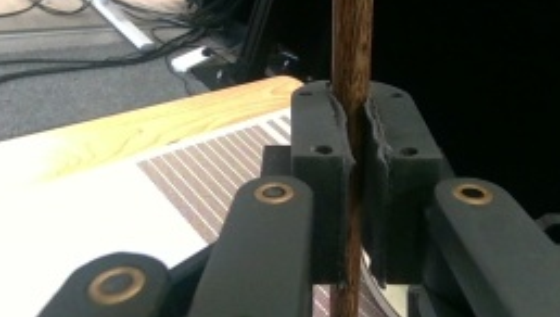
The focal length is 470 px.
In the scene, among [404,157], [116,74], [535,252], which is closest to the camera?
[535,252]

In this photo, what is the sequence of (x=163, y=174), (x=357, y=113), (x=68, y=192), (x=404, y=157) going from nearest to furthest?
(x=404, y=157) → (x=357, y=113) → (x=68, y=192) → (x=163, y=174)

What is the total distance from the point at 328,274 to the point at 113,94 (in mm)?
1594

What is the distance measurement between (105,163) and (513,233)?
41.6 centimetres

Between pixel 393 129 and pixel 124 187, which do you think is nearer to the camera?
pixel 393 129

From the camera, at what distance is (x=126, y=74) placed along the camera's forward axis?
5.492ft

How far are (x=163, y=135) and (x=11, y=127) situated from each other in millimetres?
1046

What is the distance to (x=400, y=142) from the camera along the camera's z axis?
0.289 ft

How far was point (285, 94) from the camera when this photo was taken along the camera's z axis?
0.628 m

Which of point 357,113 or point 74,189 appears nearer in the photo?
point 357,113

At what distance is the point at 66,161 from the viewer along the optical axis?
0.428 metres

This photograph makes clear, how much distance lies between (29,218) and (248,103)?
295 mm

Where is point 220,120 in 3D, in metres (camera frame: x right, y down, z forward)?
(-0.067, -0.044, 0.539)

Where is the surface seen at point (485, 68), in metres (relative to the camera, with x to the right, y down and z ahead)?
(0.564, -0.247, 1.237)

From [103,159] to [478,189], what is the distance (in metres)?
0.412

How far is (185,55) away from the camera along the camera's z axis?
1867mm

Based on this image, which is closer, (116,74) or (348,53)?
(348,53)

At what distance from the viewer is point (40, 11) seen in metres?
1.827

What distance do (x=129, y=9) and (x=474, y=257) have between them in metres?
2.209

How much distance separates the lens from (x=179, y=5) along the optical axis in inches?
88.27

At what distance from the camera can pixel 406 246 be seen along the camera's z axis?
0.287 feet

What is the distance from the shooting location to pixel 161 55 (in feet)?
6.059

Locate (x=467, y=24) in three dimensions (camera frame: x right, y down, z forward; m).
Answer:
(0.520, -0.369, 1.243)
